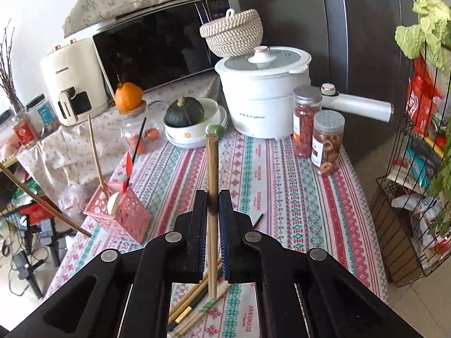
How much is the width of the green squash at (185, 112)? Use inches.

3.8 inches.

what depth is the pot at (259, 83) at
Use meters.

0.405 meters.

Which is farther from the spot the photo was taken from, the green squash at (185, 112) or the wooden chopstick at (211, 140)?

The green squash.

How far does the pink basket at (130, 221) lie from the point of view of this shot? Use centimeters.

32.2 centimeters.

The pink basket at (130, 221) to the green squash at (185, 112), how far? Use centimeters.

28.9 centimeters.

